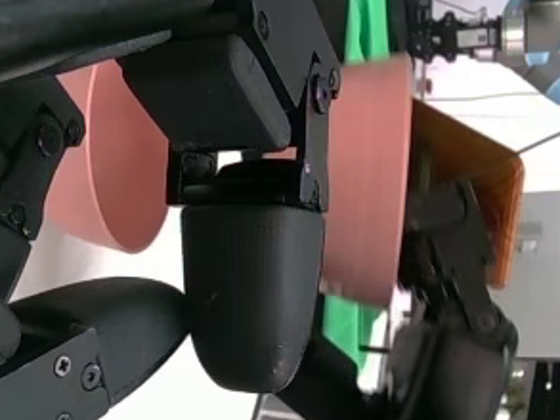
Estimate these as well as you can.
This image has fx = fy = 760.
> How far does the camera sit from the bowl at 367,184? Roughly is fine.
~29 centimeters
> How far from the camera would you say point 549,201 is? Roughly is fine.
~181 centimeters
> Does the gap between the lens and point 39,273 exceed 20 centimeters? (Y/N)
Y
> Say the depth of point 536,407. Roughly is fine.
~449 centimeters
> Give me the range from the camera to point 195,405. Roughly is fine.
~67 centimeters
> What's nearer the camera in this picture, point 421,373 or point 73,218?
Point 421,373
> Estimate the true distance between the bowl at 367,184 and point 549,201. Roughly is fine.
~163 centimeters
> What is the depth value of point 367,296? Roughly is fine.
~31 centimeters
